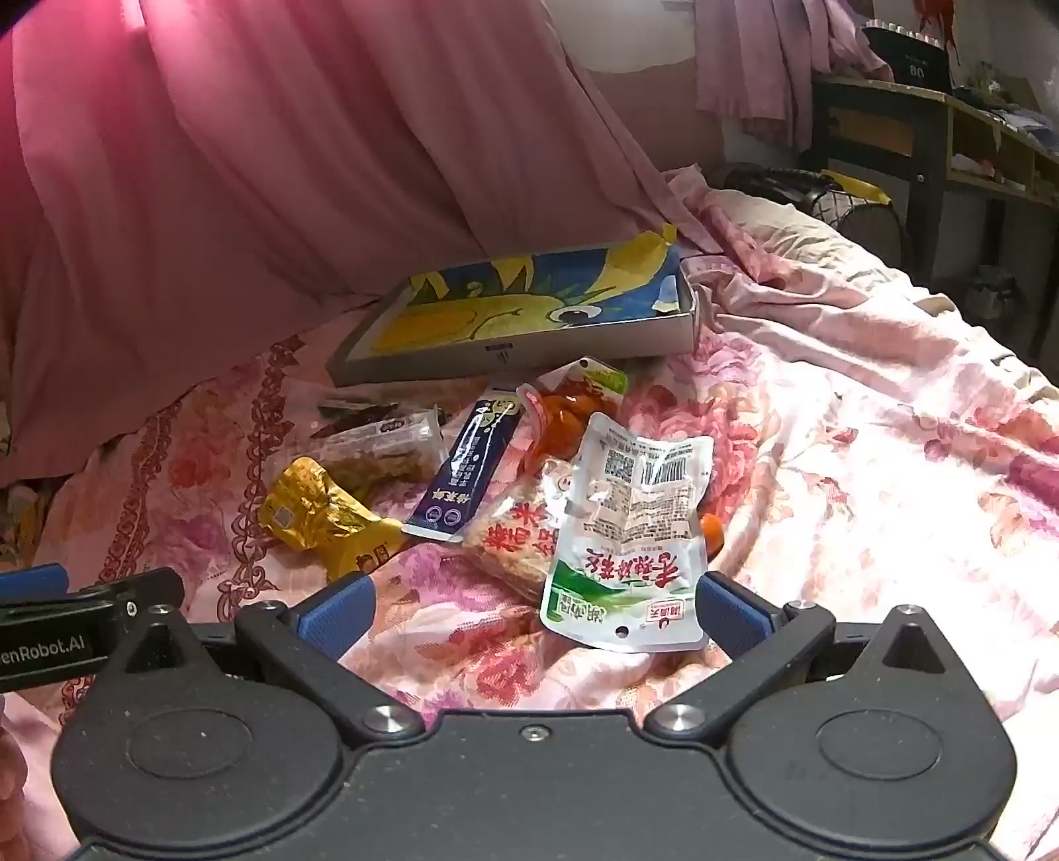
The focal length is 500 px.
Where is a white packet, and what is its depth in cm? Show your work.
Location: (629, 530)
Edge pixels: (561, 523), (707, 554)
Apparent span = sqrt((707 - 561)^2 + (554 - 523)^2) = 149 px
Actual span: about 8.8 cm
Distance from the camera = focal length * actual span / apparent span = 500 * 8.8 / 149 = 29.5 cm
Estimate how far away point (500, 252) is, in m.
0.736
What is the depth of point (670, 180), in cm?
65.3
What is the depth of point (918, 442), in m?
0.316
